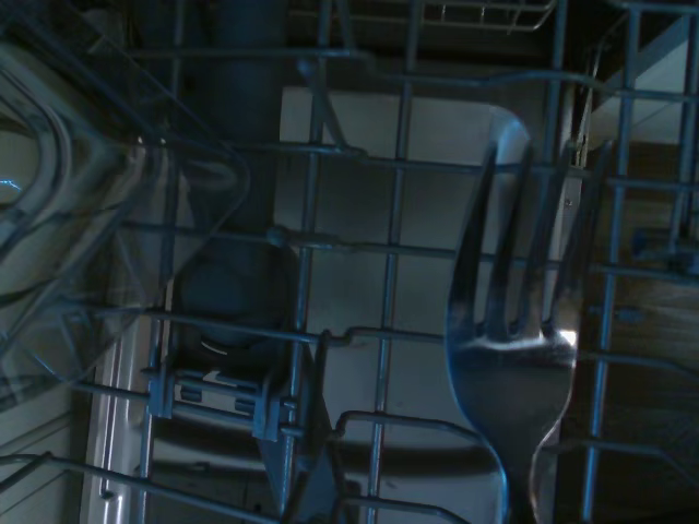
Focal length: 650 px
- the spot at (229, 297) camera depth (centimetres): 21.9
